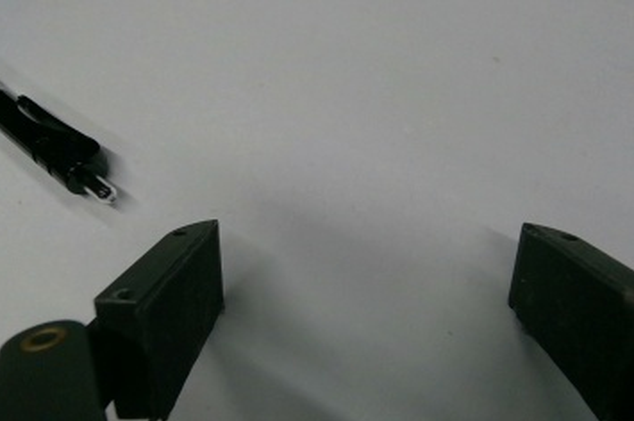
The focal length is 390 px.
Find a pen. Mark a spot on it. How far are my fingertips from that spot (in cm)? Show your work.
Where the fingertips would meet: at (358, 236), depth: about 11.2 cm
Pen: at (61, 148), depth: about 11.5 cm
Forward = object depth - fingertip depth = 11.5 - 11.2 = 0.3 cm
Right of the fingertips: about -8.8 cm
Down from the fingertips: about -2.6 cm
Straight-line distance = sqrt(forward^2 + right^2 + down^2) = sqrt(0.3^2 + (-8.8)^2 + (-2.6)^2) = 9.2 cm
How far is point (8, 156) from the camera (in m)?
0.13
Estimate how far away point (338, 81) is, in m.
0.14
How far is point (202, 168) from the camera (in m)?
0.12
